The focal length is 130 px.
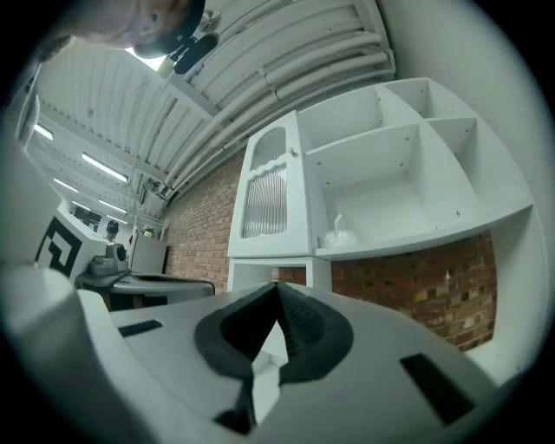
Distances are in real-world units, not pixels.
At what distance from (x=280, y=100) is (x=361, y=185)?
101.3cm

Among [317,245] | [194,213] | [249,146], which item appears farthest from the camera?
[194,213]

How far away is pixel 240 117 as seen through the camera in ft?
3.426

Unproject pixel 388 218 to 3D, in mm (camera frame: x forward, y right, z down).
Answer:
(391, 403, -6)

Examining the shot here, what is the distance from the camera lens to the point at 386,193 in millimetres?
416

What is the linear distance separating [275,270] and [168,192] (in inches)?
105.77

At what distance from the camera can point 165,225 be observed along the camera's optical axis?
2104 millimetres

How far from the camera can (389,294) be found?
34.7 cm

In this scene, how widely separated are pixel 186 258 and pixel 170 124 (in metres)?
1.831

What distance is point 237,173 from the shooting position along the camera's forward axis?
1.231 meters

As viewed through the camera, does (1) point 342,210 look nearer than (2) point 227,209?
Yes

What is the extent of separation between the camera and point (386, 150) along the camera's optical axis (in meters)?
0.329

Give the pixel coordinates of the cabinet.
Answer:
(407,173)

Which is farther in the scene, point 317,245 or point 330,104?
point 330,104

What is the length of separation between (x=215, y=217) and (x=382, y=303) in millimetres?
1306

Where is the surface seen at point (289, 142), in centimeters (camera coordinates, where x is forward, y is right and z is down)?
(43.9, 4.5, -28.4)

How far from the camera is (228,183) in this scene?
4.126 ft

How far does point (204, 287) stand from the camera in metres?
0.118
